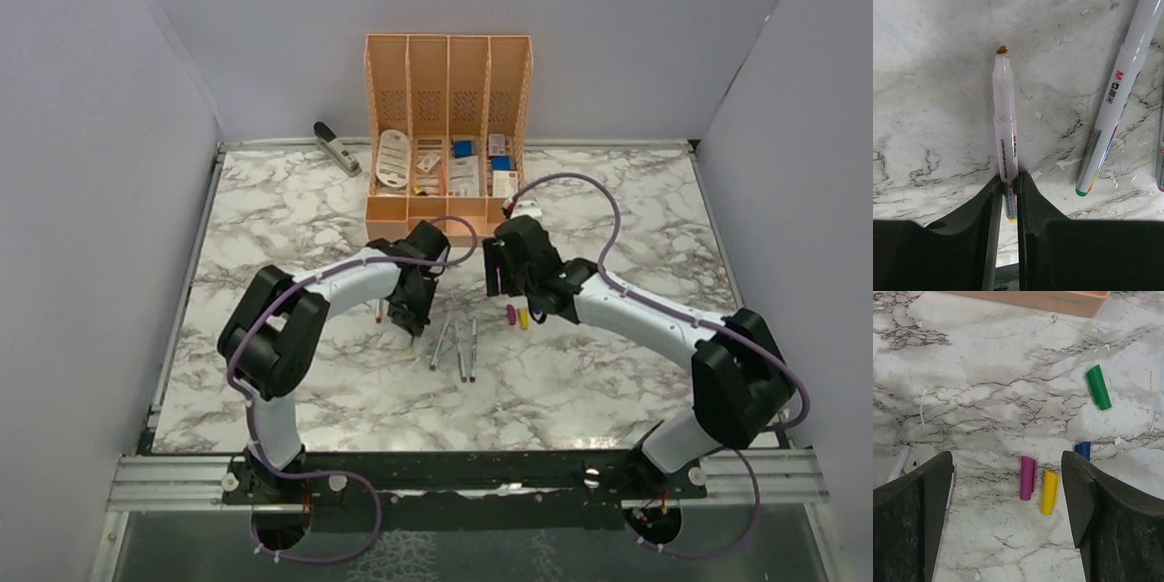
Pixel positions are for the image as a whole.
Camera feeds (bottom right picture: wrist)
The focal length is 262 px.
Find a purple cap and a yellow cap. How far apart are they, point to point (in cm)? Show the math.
Purple cap: pixel (1027, 477), depth ~ 24.5 cm
Yellow cap: pixel (1049, 492), depth ~ 24.6 cm
Offset in the image plane ~ 2.6 cm
Depth offset = 24.6 - 24.5 = 0.1 cm
Straight-line distance = sqrt(offset in the image plane**2 + depth offset**2) = sqrt(2.6**2 + 0.1**2) = 2.6 cm
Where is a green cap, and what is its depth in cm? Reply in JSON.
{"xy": [1098, 387], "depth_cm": 24.1}
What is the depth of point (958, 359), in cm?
25.4
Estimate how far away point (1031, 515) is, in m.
0.255
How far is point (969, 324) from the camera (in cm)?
25.3
